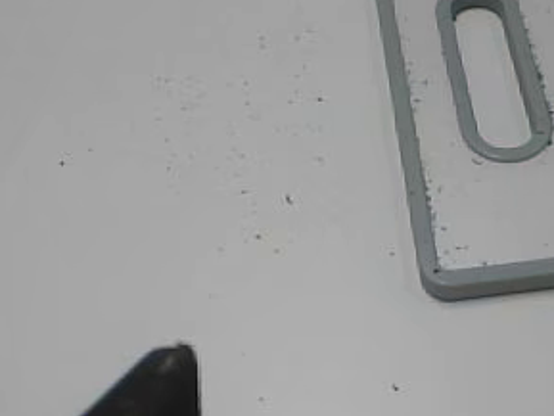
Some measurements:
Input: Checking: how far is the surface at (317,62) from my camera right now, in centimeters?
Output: The range from the camera to the surface at (317,62) is 45.0cm.
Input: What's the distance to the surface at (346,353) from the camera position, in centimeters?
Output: Looking through the camera, the surface at (346,353) is about 36.4cm away.
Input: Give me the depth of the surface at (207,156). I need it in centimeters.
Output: From where the picture was taken, the surface at (207,156) is about 42.8cm away.
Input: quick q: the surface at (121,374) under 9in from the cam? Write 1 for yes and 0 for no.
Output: 0
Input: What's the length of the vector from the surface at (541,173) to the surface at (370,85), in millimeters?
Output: The distance of the surface at (541,173) from the surface at (370,85) is about 94mm.
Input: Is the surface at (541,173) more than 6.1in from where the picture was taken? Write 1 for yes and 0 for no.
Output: 1
